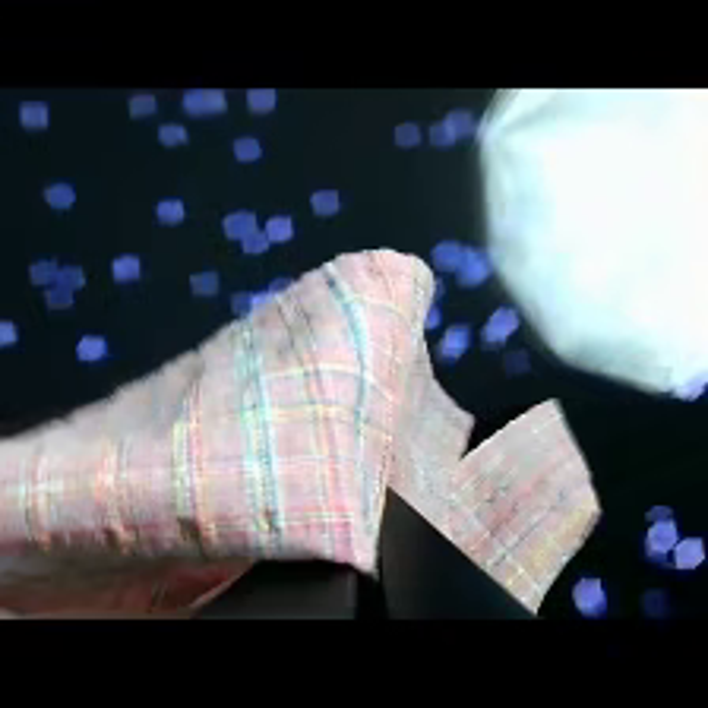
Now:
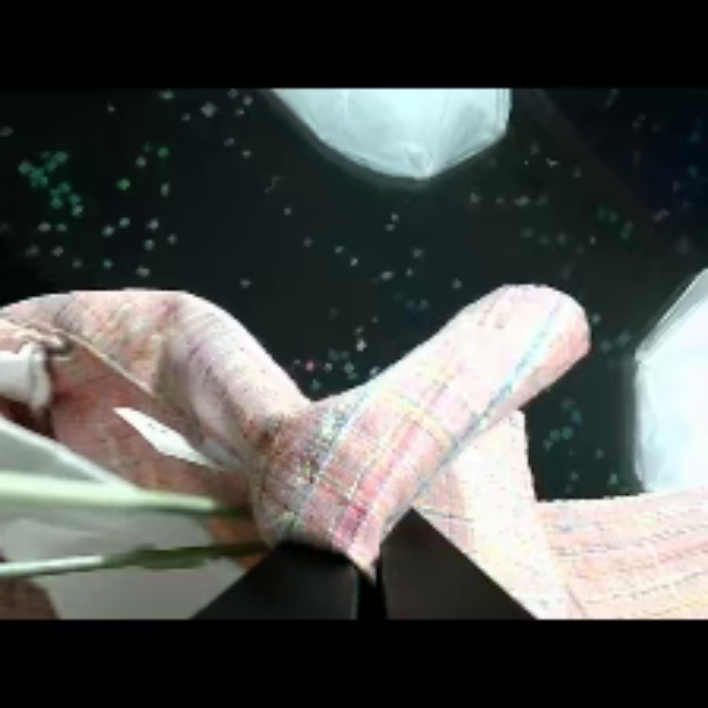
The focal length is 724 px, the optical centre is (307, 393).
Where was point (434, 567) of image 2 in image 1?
on the gripper
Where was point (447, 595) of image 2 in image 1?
on the gripper
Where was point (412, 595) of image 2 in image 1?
on the gripper
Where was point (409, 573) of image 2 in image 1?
on the gripper
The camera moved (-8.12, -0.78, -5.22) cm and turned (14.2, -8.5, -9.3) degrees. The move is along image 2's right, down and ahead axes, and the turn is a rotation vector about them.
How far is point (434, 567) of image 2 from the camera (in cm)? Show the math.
Match in image 1: it moves with the camera, so can't triangulate
Depth by eye ≈ 11.9 cm
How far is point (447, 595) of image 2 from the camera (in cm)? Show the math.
Match in image 1: it moves with the camera, so can't triangulate
Depth by eye ≈ 10.9 cm
